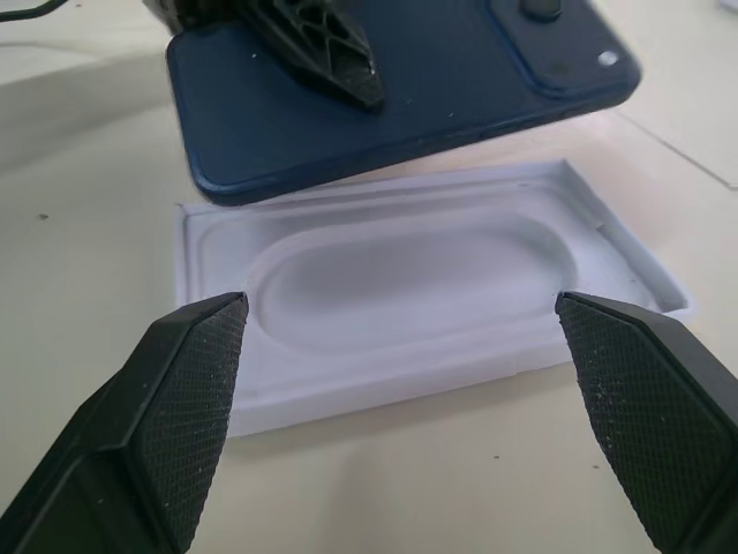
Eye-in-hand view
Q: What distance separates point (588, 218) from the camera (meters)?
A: roughly 0.217 meters
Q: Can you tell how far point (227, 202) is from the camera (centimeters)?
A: roughly 14.0 centimeters
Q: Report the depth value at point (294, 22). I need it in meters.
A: roughly 0.143 meters
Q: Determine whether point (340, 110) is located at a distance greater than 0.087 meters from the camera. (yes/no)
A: yes
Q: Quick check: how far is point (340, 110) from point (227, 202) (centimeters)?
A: roughly 4.7 centimeters
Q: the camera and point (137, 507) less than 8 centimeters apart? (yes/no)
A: yes
